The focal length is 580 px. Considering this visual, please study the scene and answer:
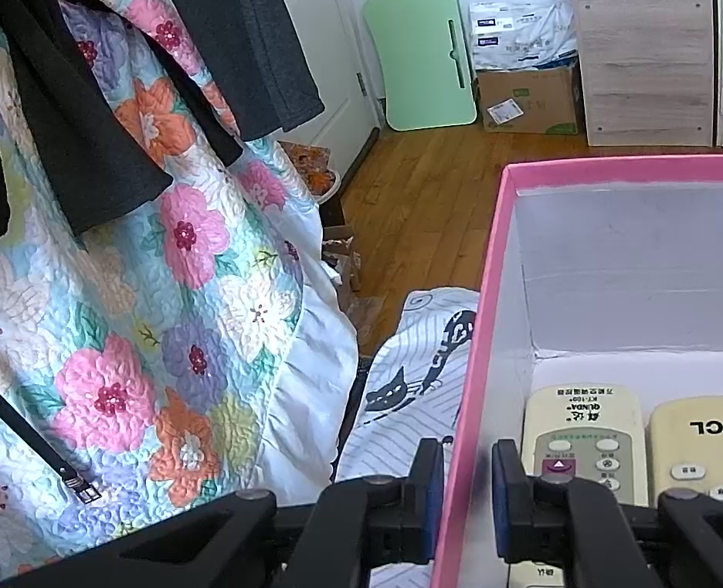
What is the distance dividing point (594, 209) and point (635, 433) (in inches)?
3.74

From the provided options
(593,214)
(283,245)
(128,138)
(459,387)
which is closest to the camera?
(593,214)

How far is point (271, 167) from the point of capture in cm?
104.2

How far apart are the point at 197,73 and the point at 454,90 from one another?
5.011 feet

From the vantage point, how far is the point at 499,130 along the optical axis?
6.817 ft

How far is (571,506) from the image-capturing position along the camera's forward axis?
8.6cm

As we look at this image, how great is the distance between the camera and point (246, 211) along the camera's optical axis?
98.7 centimetres

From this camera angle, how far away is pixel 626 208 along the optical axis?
0.213m

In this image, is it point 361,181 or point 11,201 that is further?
point 361,181

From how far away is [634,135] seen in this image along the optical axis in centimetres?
175.0

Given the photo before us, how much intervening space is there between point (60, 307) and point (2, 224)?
0.479 feet

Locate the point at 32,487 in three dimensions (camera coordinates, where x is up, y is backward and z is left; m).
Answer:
(-0.236, -0.625, 0.434)

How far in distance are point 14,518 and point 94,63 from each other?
0.639 meters

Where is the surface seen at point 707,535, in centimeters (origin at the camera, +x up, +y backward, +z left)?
(-3.4, -6.5, -4.7)

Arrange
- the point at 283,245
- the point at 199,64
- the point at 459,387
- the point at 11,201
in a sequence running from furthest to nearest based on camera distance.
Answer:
the point at 283,245 → the point at 199,64 → the point at 11,201 → the point at 459,387

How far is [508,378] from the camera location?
0.198 metres

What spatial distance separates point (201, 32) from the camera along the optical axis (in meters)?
0.762

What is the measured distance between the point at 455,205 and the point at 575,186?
1593mm

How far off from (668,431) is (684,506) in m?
0.158

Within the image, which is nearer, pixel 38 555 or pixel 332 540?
pixel 332 540

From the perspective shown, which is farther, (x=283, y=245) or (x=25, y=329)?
(x=283, y=245)

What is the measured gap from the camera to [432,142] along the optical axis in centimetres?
216.5

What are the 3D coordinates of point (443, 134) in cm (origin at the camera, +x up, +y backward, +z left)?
(62.5, -218.7, -30.9)
